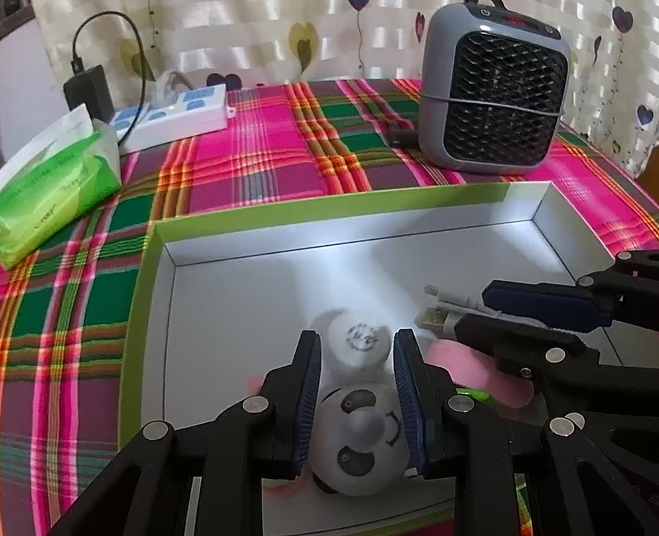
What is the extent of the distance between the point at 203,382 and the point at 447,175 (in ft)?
0.71

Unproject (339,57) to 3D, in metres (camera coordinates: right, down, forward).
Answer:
(0.009, -0.272, 0.373)

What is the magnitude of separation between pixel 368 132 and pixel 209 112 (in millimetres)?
152

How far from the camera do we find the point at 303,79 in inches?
15.31

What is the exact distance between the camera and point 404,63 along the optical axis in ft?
1.29

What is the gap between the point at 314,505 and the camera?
10.4 cm

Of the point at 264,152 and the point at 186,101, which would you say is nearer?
the point at 264,152

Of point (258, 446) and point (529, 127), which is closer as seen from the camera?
point (258, 446)

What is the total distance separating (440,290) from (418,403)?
0.09 meters

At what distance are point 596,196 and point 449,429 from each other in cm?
28.9

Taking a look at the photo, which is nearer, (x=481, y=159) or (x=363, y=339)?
(x=363, y=339)

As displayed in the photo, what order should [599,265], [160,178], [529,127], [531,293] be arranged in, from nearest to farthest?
[531,293] < [599,265] < [529,127] < [160,178]

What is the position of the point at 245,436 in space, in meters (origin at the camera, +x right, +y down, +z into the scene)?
(-0.020, 0.038, 0.068)

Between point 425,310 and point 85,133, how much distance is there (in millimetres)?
284

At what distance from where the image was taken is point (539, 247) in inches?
7.31

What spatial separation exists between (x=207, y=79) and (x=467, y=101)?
0.32 meters

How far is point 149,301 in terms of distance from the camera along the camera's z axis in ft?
0.45

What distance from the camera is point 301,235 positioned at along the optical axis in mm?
176

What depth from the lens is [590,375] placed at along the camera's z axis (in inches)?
2.94

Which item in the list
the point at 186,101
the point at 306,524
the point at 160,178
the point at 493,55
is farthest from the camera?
the point at 186,101

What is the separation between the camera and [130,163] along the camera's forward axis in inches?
10.40

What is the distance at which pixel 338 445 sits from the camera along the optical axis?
10.2 centimetres

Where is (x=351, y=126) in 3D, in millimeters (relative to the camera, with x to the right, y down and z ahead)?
(19, -131, 291)
